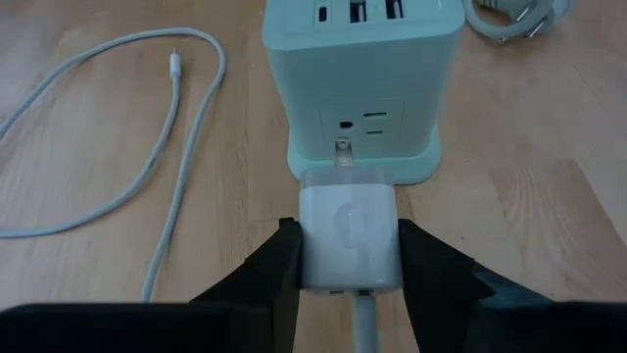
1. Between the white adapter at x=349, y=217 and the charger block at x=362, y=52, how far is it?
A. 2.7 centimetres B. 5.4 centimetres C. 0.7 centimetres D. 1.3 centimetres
B.
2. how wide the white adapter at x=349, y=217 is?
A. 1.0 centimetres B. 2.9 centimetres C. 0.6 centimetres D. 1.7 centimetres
B.
